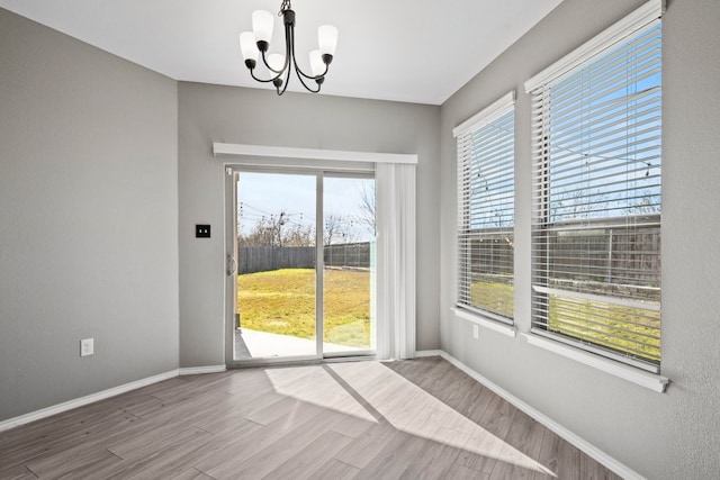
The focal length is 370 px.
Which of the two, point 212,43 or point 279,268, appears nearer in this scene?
point 212,43

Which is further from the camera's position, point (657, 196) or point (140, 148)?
point (140, 148)

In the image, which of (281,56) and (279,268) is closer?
(281,56)

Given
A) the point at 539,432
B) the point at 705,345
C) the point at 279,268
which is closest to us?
the point at 705,345

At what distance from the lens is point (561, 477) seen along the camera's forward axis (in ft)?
6.32

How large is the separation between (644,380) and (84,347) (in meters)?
3.59

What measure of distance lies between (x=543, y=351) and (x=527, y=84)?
1.85 meters

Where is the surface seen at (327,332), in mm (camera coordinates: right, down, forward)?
(-330, 951, 3844)

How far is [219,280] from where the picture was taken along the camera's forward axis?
3.52 m

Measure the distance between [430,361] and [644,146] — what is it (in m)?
2.68

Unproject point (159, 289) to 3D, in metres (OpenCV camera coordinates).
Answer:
(-1.78, 0.44, 3.30)

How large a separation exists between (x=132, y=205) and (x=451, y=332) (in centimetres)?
316

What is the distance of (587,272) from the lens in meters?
2.20

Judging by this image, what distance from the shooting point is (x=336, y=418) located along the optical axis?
2.59 meters

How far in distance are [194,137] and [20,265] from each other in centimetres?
165

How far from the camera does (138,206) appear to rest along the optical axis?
3.14 meters

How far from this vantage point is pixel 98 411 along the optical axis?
2.69 meters

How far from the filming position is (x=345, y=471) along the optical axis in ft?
6.57

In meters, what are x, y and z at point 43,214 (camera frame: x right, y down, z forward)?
(-2.20, -0.18, 2.59)

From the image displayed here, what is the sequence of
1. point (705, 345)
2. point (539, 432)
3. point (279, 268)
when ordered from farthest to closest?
point (279, 268) → point (539, 432) → point (705, 345)

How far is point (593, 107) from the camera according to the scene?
7.06 ft

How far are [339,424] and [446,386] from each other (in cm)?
109

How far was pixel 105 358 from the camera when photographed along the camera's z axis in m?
2.94
